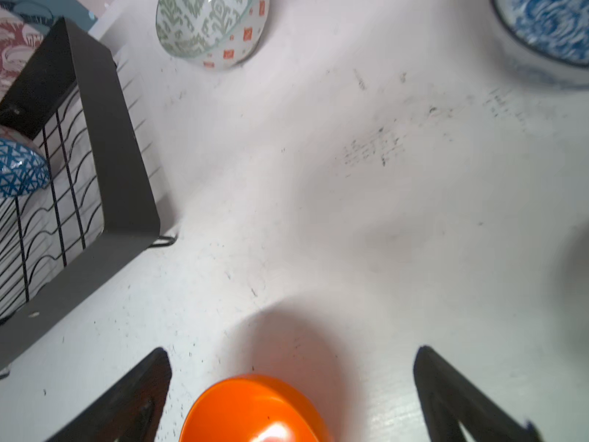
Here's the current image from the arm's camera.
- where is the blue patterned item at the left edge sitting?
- The blue patterned bowl is in the black wire rack.
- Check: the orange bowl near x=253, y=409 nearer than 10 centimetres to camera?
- No.
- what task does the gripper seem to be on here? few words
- putting bowls in a dish rack
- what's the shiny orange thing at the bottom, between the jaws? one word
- Bowl
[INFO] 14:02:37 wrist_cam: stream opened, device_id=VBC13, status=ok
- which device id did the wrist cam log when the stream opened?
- The logged device id is VBC13.
